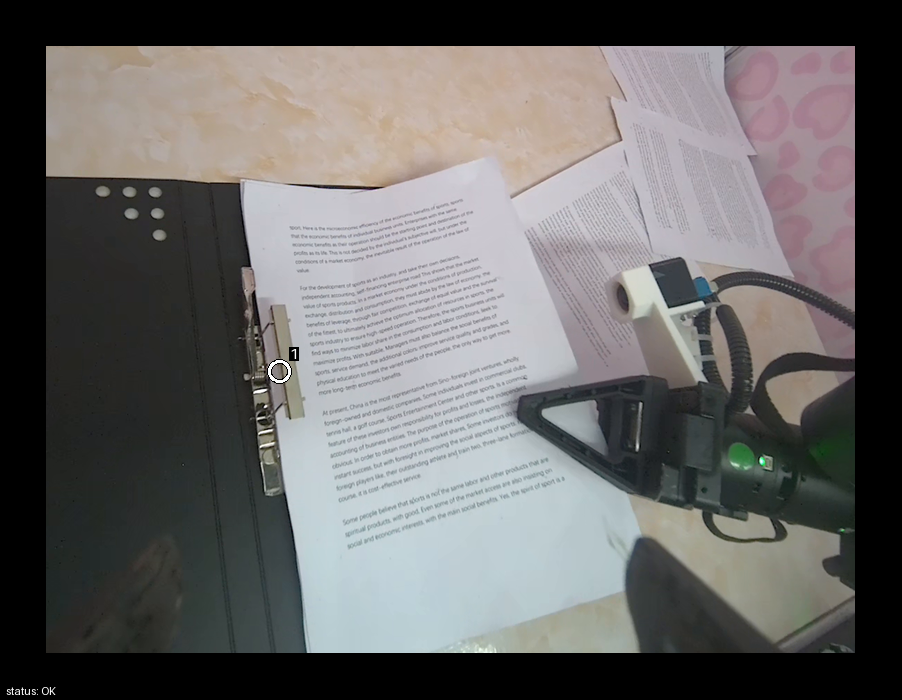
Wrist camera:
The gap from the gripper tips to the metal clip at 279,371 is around 0.21 metres.
